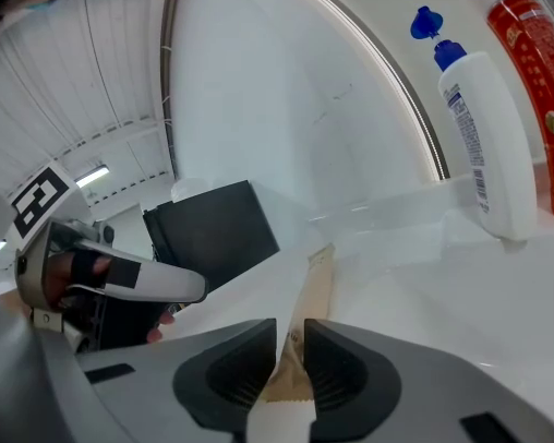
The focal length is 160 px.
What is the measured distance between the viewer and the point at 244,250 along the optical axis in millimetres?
606

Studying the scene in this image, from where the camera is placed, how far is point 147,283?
0.094 m

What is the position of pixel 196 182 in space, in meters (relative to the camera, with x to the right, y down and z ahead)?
(-0.533, -0.261, 1.045)

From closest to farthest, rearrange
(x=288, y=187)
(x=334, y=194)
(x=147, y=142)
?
(x=334, y=194)
(x=288, y=187)
(x=147, y=142)

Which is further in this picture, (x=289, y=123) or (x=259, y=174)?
(x=259, y=174)

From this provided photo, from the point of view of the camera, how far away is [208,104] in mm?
712

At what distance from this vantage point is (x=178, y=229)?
50.7 cm

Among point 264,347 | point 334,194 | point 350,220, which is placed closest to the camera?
point 264,347

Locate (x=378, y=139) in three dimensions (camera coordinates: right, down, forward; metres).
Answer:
(0.162, -0.136, 0.225)

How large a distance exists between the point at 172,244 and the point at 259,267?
1.178ft

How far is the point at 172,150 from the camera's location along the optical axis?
8.309 ft

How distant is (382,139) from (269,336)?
299mm

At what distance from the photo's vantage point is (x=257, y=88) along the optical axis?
40.6 centimetres

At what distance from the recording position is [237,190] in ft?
2.044

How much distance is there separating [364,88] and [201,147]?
111.6cm

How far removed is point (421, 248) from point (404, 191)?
11.1 centimetres

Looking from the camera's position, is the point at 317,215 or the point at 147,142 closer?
the point at 317,215

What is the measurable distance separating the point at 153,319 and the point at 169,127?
9.241ft

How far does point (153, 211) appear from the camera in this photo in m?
0.472

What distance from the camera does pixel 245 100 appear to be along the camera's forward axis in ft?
1.546

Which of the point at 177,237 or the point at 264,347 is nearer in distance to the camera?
the point at 264,347

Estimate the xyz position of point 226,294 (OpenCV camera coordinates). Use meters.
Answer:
(-0.085, 0.118, 0.251)

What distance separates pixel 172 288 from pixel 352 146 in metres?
0.326
